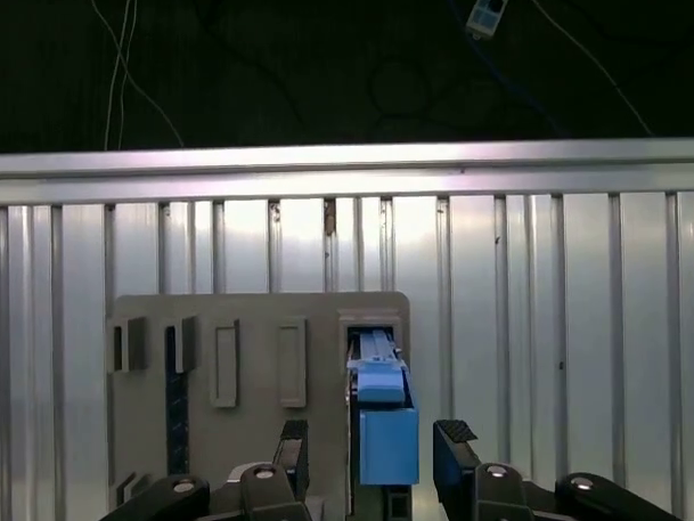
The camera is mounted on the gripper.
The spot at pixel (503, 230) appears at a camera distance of 32.3 cm.
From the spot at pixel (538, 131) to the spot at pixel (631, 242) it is 91.5 cm.
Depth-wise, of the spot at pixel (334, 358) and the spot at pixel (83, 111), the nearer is the spot at pixel (334, 358).
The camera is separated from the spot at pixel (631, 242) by 31.6 cm.
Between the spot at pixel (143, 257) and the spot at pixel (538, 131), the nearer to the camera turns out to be the spot at pixel (143, 257).
